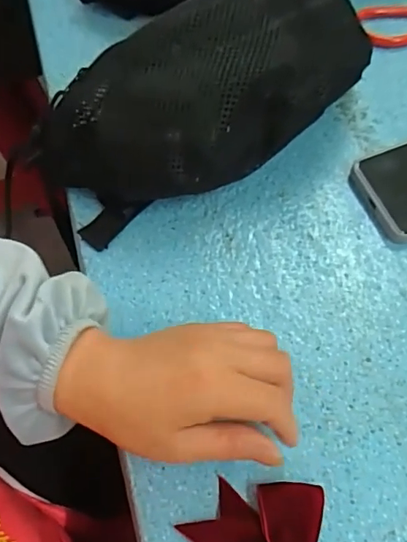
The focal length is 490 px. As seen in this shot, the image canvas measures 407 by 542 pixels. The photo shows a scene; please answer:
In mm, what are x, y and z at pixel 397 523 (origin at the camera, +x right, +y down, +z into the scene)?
(116, 152, 271)

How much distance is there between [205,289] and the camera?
35.4 centimetres

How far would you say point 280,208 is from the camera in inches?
15.22

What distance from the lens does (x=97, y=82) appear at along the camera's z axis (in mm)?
354

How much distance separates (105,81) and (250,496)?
0.949 ft

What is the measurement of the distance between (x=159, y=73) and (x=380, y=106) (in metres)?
0.20

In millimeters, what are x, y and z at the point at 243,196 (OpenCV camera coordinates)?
(31, -54, 393)

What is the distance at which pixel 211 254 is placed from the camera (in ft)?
1.21

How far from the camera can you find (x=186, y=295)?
0.35 metres

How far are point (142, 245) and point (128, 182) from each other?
46mm

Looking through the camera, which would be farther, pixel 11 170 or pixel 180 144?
pixel 11 170

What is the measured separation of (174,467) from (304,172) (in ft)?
0.82

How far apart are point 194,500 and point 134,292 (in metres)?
0.15

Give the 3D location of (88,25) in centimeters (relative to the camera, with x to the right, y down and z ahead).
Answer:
(-10.7, -22.2, 49.3)

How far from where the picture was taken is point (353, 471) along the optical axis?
11.27 inches

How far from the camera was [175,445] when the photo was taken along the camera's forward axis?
0.25 metres

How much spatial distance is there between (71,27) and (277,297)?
0.33 meters

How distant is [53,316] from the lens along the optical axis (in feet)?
0.88

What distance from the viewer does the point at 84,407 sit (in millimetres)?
258
